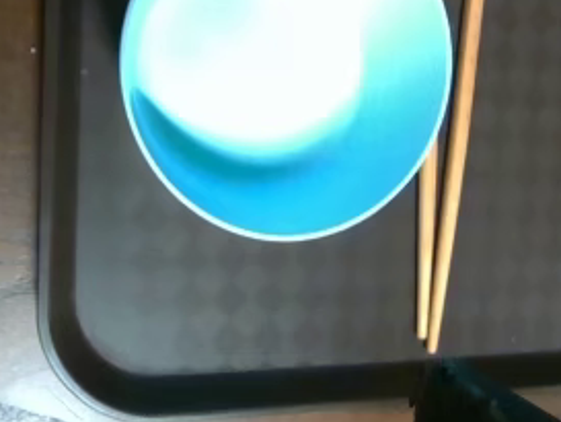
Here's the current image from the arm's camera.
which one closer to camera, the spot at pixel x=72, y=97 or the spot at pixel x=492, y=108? Of the spot at pixel x=492, y=108 and the spot at pixel x=72, y=97, the one nearer the lens is the spot at pixel x=72, y=97.
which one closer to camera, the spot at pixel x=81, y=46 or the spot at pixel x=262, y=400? Of the spot at pixel x=262, y=400 and the spot at pixel x=81, y=46, the one nearer the lens is the spot at pixel x=81, y=46.
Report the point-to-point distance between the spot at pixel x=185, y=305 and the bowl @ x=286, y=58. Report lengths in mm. The spot at pixel x=185, y=305 and the bowl @ x=286, y=58 are 108 mm apart.
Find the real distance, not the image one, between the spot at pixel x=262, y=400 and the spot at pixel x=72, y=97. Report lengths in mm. The vector from the spot at pixel x=262, y=400 to the spot at pixel x=72, y=97 has a length of 146 mm.
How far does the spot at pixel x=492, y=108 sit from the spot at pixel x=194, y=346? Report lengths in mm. The estimated distance from the spot at pixel x=492, y=108 to the spot at pixel x=194, y=346 is 169 mm.
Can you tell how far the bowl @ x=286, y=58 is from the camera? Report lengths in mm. Along the camera's viewing axis, the bowl @ x=286, y=58 is 271 mm out.
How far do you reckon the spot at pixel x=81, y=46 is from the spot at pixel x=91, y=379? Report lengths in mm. Going straight from the spot at pixel x=81, y=46 to the spot at pixel x=91, y=379 covers 129 mm.
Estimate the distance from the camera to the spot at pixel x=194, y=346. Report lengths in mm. The camera depth at the spot at pixel x=194, y=346 is 280 mm.
